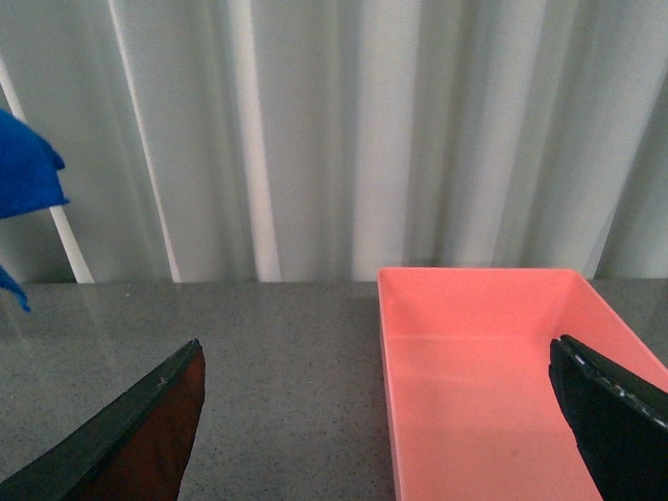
- Now find how far pixel 105,464 is from the bin at 481,377. In cm, please. Return JSON.
- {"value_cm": 49.3}
- Now find how far pixel 198,460 is from pixel 10,381. In cm, please. Return JSON.
- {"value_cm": 28.3}
- Now find how far pixel 374,68 is from pixel 87,442. In cm, please. Return JSON.
- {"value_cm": 54.7}
- Now find how far pixel 359,259 is from pixel 612,372. In cm, please. Return JSON.
- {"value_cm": 60.8}
